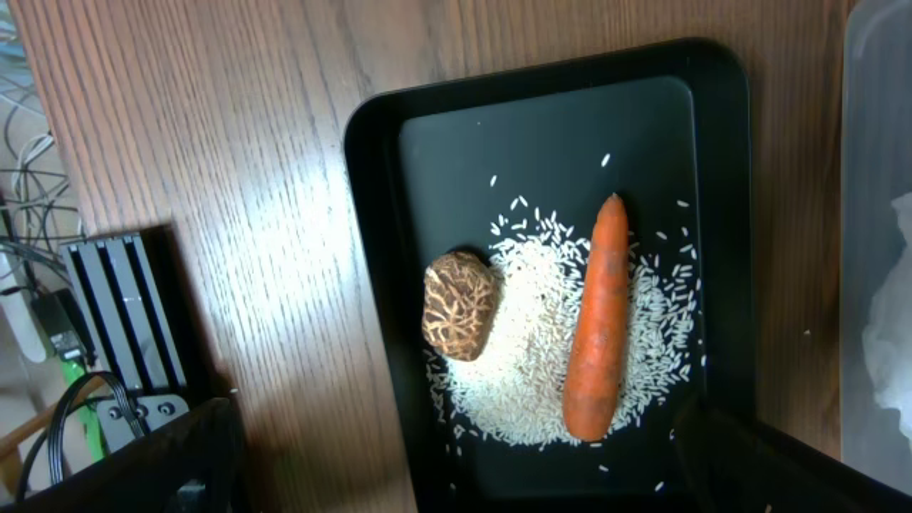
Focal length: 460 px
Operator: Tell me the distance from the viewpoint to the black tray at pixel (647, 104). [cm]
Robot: Approx. 23.7 centimeters
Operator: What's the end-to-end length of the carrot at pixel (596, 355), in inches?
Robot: Approx. 5.2 inches
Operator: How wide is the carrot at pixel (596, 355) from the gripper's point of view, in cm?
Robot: Approx. 2.4 centimeters
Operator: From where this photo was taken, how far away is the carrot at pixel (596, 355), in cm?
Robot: Approx. 24.8 centimeters
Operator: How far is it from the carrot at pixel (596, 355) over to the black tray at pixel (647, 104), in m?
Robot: Approx. 0.134 meters
